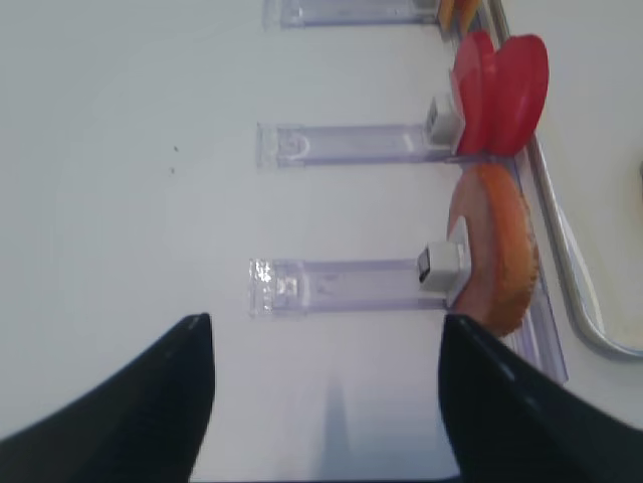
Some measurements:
Question: Find the depth of the racks at x=337, y=285. Reply in plain English.
Answer: The racks at x=337, y=285 appears at a camera distance of 31.9 centimeters.

Question: The surface at x=575, y=45 and the racks at x=337, y=285: distance? Reply in plain English.
Answer: The distance of the surface at x=575, y=45 from the racks at x=337, y=285 is about 27.3 centimeters.

Question: Is the tomato slices at x=499, y=91 located more distant from the camera compared to the surface at x=458, y=395? (yes/no)
Answer: yes

Question: Depth reading at the surface at x=123, y=143? Reply in plain English.
Answer: The distance from the camera to the surface at x=123, y=143 is 37.9 centimeters.

